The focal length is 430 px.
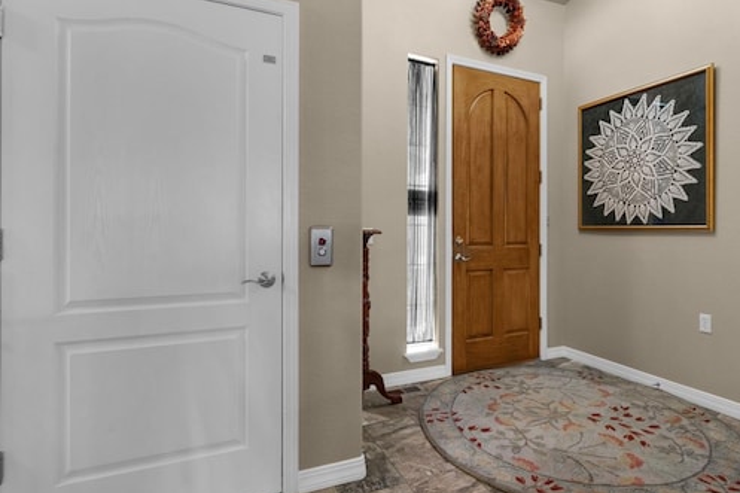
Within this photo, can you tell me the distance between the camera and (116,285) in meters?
1.74

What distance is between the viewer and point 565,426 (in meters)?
2.52

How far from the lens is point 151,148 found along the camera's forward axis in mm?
1753

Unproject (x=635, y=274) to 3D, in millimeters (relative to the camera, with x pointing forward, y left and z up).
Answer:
(3228, -2091, -222)

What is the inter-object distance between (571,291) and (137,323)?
340 centimetres

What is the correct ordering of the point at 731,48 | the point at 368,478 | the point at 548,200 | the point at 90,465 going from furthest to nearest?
1. the point at 548,200
2. the point at 731,48
3. the point at 368,478
4. the point at 90,465

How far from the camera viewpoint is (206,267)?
1.85m

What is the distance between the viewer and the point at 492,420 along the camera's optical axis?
264 cm

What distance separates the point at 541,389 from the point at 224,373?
229cm

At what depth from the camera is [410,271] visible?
339 cm

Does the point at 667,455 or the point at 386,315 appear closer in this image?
the point at 667,455

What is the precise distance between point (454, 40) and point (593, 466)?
3092mm

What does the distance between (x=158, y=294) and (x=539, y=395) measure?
252 cm

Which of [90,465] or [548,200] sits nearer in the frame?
[90,465]

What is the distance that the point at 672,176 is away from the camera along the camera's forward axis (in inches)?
115

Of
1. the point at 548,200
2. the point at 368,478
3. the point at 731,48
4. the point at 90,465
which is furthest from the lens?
the point at 548,200

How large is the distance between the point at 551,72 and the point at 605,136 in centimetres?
83

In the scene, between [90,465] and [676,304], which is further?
[676,304]

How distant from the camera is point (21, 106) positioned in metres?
1.60

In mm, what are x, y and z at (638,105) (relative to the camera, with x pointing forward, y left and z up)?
(3126, -2074, 1093)

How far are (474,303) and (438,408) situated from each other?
3.31 ft

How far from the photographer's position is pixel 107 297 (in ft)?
5.70

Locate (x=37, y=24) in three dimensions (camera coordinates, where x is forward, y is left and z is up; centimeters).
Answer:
(161, 116, 79)
